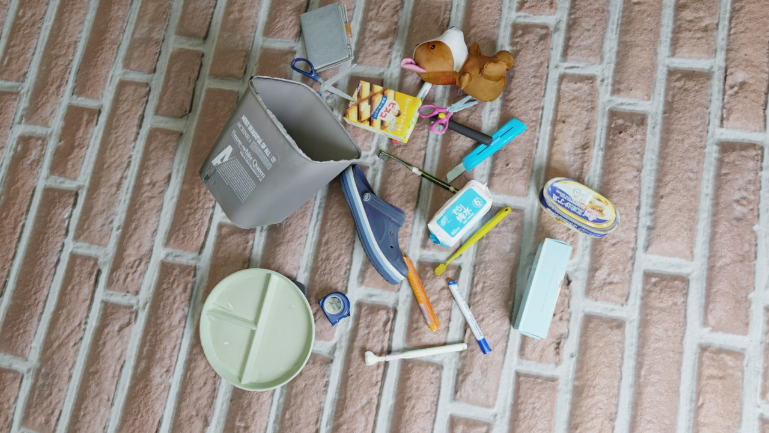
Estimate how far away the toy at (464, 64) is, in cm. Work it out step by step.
Edges: (416, 46), (505, 84)
Actual span across the view ≈ 18.7 cm
Span in the image = √((505 − 416)² + (84 − 46)²) = 97 px
Focal length ≈ 550 px
Distance from the camera = focal length × actual span / span in the image = 550 × 18.7 / 97 = 106.0 cm
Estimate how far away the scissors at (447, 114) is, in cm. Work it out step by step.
Edges: (418, 114), (478, 101)
Actual span across the view ≈ 11.9 cm
Span in the image = √((478 − 418)² + (114 − 101)²) = 61 px
Distance from the camera = focal length × actual span / span in the image = 550 × 11.9 / 61 = 107.3 cm
